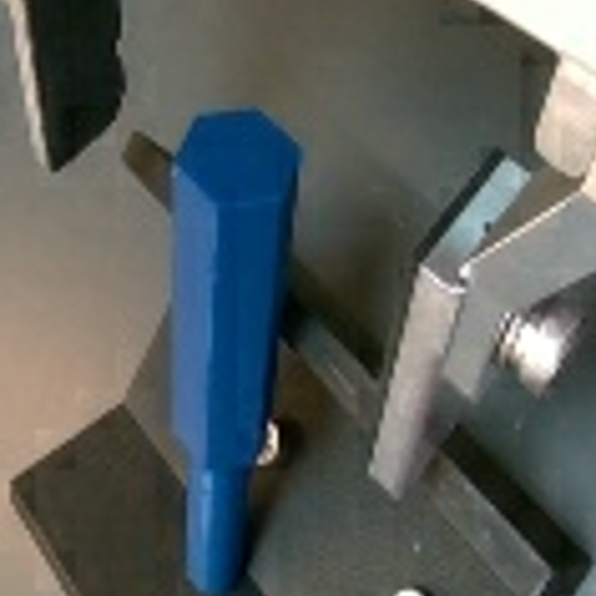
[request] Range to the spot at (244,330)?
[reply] 14.9 cm
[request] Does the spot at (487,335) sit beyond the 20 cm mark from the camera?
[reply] no
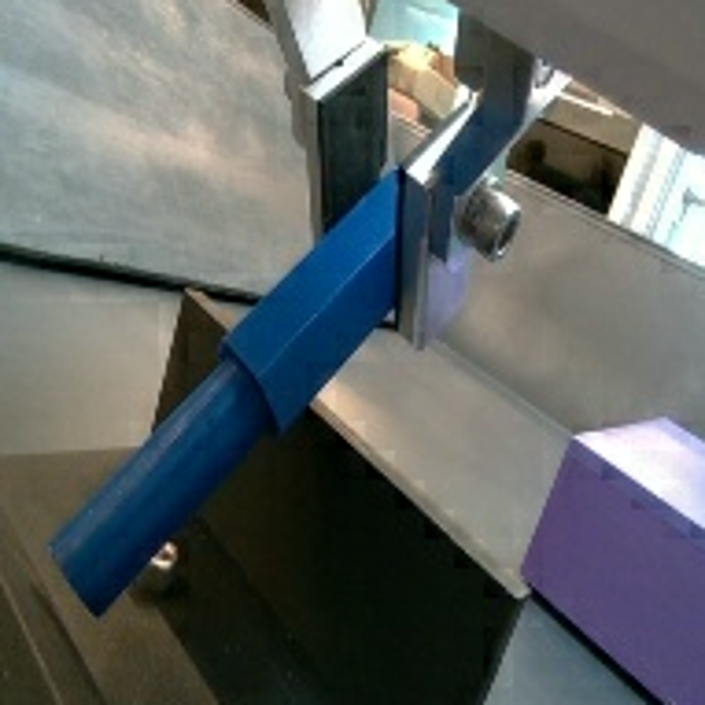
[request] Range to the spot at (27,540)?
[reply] 13.1 cm
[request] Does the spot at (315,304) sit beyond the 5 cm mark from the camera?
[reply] yes
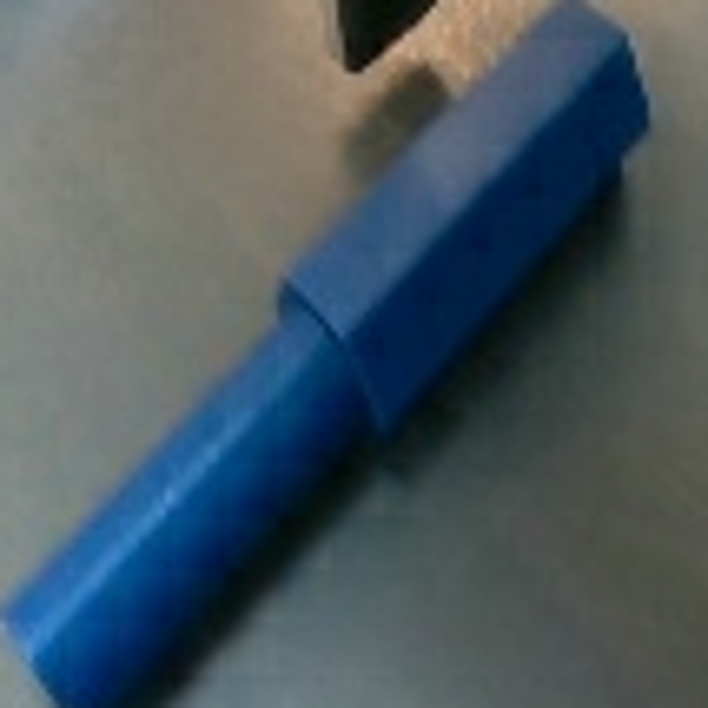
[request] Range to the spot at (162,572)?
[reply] 12.5 cm
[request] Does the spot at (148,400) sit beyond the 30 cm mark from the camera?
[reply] no
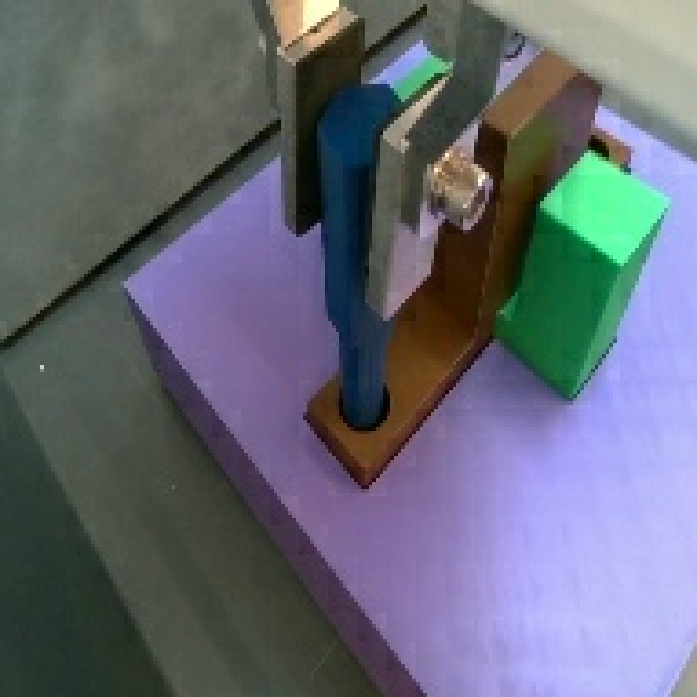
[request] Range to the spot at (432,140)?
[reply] 11.0 cm
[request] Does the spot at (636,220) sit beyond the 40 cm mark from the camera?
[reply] no
